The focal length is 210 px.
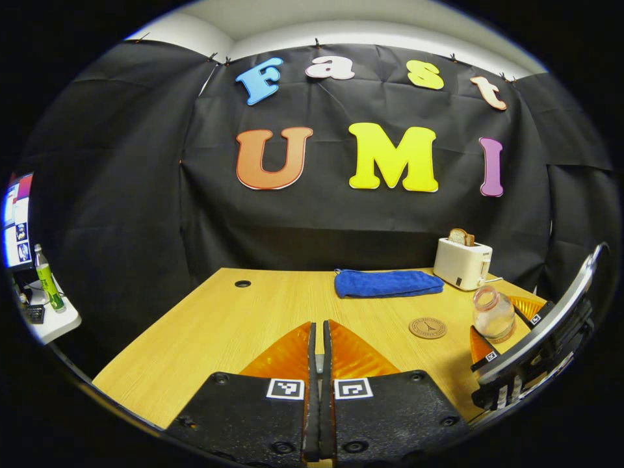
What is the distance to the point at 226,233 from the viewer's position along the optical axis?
77.8 centimetres

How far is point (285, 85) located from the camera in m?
0.74

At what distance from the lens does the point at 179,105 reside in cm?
65.2

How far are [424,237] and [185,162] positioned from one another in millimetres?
1056

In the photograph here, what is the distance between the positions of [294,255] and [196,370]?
57.2 cm

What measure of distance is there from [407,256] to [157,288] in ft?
3.33

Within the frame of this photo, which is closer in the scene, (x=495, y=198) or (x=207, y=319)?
(x=207, y=319)

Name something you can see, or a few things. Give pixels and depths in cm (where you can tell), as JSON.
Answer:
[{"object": "wooden table", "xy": [246, 324], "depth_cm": 40.1}, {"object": "green bottle", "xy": [47, 285]}, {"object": "coaster", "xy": [427, 327], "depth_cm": 37.0}, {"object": "white toaster", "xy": [462, 262], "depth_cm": 53.2}, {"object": "folded blue towel", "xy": [385, 284], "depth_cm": 57.6}, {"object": "monitor", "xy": [15, 218]}]

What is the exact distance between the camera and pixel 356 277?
0.62 m

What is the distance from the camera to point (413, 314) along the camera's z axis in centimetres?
43.5

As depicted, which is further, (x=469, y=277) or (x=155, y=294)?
(x=155, y=294)

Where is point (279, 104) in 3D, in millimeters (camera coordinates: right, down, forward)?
(-151, -655, 750)

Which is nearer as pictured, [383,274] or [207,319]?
[207,319]

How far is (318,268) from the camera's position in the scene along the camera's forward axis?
30.26 inches

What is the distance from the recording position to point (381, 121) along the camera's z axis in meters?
0.68

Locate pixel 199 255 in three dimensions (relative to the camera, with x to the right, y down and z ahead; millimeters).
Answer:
(-485, 104, 801)

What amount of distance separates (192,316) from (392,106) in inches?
42.09

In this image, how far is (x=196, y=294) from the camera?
0.51m
